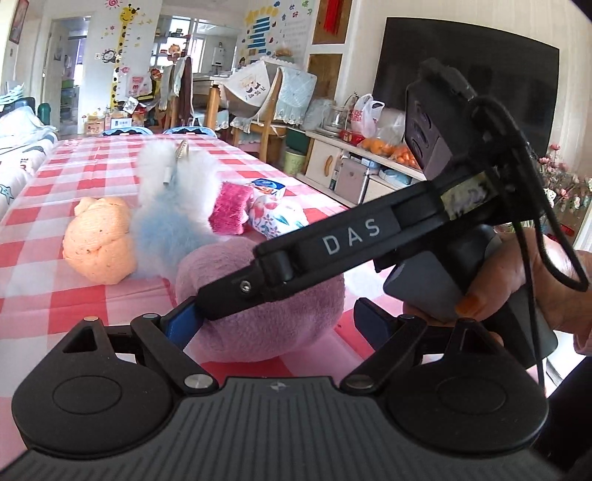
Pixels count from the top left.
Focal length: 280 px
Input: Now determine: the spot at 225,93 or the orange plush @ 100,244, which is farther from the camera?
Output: The spot at 225,93 sits farther back.
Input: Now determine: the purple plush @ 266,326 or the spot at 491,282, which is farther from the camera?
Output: The purple plush @ 266,326 sits farther back.
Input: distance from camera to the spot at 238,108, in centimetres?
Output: 201.4 cm or so.
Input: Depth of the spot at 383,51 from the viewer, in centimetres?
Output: Somewhere near 139.4 cm.
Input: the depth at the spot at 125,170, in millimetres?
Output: 474 mm.
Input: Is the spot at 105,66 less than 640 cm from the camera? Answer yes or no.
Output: yes
